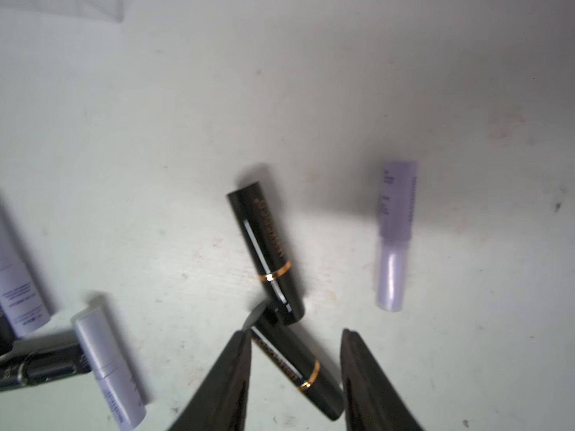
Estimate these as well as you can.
[request] Would a 51 millimetres advance of the TCP along its approach vector fall short of the gold-banded black lipstick near x=295, y=368?
1. No
2. Yes
[reply] 1
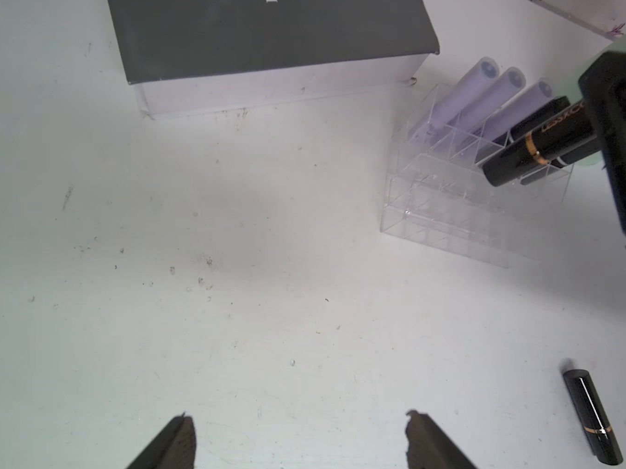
[request] Would a 100 millimetres advance of the TCP along its approach vector fall short of the organizer near x=441, y=221?
1. Yes
2. No
[reply] 1
